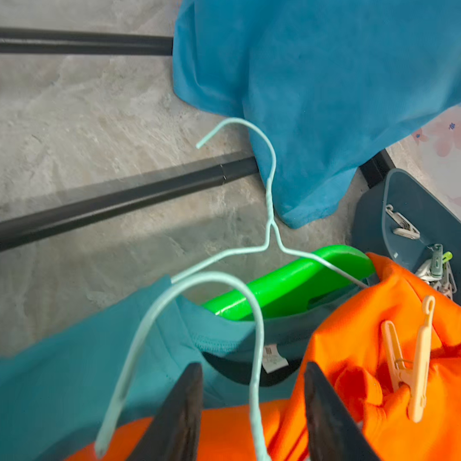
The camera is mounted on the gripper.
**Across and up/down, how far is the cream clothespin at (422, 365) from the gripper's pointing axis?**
Right: 4.5 in / down: 3.4 in

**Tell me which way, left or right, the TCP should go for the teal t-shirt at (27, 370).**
Left

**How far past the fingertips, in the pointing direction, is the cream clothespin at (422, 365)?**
~2.6 in

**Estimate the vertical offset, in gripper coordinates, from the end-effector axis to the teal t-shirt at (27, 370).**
Down: 0.8 in

